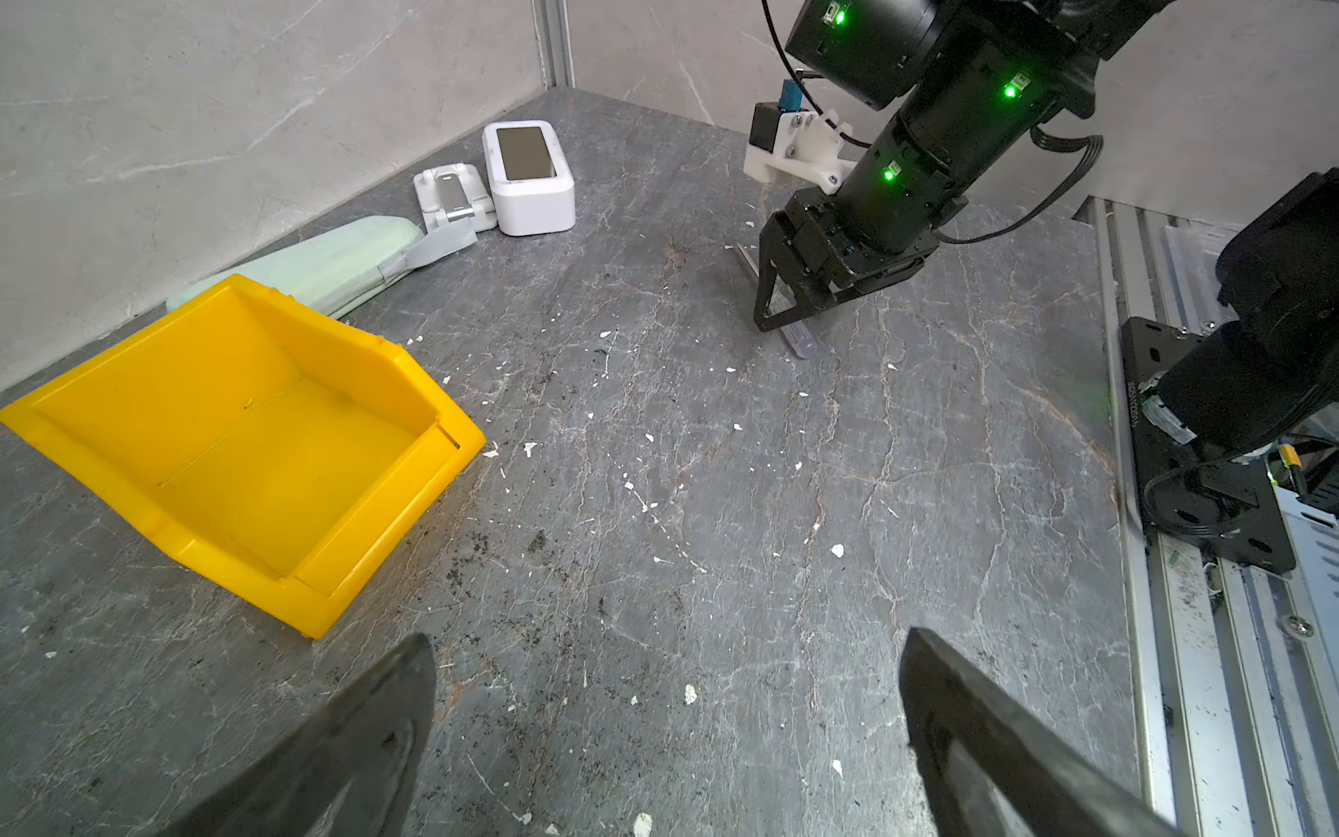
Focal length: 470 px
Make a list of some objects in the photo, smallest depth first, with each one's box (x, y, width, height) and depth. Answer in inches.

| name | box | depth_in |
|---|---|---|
| yellow plastic bin | [0, 276, 485, 362] | 12.2 |
| light green dustpan | [167, 216, 310, 102] | 14.9 |
| white box-shaped device | [483, 120, 92, 116] | 17.4 |
| white plastic holder | [414, 163, 84, 70] | 18.8 |

